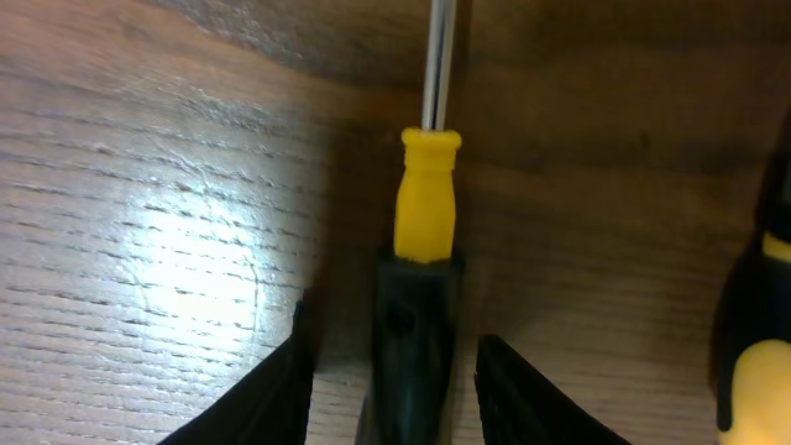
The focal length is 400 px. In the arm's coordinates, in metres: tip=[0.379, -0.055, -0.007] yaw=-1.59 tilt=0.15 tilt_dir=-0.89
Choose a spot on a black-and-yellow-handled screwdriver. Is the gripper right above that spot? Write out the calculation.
Black-and-yellow-handled screwdriver: pixel (425, 235)
Spot straight below the gripper: (391, 368)
Gap right in the image ≈ 0.005 m
Gap up in the image ≈ 0.037 m
Image right, in the arm's axes = (cos(yaw), sin(yaw)) = (cos(-1.59), sin(-1.59)) = (-0.019, -1.000)
Image up, in the arm's axes = (-sin(yaw), cos(yaw)) = (1.000, -0.019)
Move = gap right * image right + gap up * image up = 0.005 * (-0.019, -1.000) + 0.037 * (1.000, -0.019) = (0.037, -0.006) m
New position = tip + move = (0.379, -0.055) + (0.037, -0.006) = (0.416, -0.061) m
Distance to move = sqrt(0.037^2 + (-0.006)^2) = 0.037 m
Lined up (within 0.02 m)? 0.037 >= 0.02, so no
